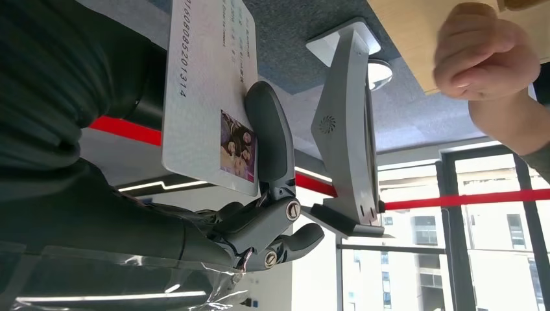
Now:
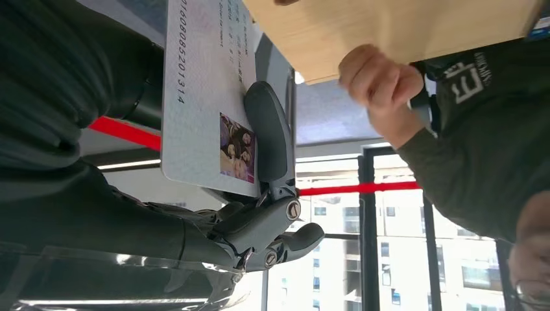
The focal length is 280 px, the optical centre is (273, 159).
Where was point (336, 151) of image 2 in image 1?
[408, 158]
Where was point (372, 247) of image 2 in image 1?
[462, 263]
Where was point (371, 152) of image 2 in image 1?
[451, 156]
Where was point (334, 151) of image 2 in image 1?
[407, 158]
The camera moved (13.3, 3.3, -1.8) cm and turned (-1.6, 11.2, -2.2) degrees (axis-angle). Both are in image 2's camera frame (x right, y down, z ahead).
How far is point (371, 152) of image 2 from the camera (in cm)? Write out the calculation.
Match in image 1: (451, 156)
Lens distortion: small
With the camera's turn undone = (451, 156) rotated by (1.6, -11.2, 2.2) degrees = (382, 154)
Disparity in x = 382 − 371 = 11 px
Pixels from centre = 382 − 273 = 109 px
Depth = (focal length × move right − pixels from centre × move ahead) / disparity = (280 × 13.3 − 109 × (-1.8)) / 11 = (3724 − (-196.2)) / 11 = 3920.2 / 11 = 356.4 cm
